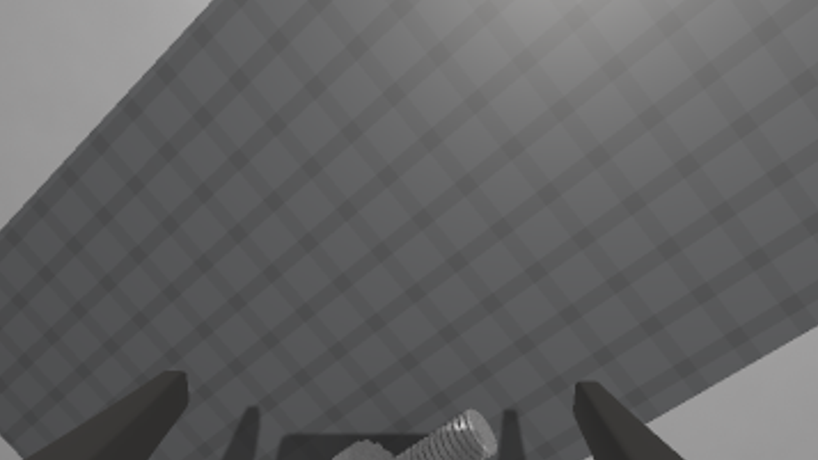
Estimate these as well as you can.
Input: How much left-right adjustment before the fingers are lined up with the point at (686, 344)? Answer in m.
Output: 0.121 to the right
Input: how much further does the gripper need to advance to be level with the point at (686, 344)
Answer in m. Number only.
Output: 0.071
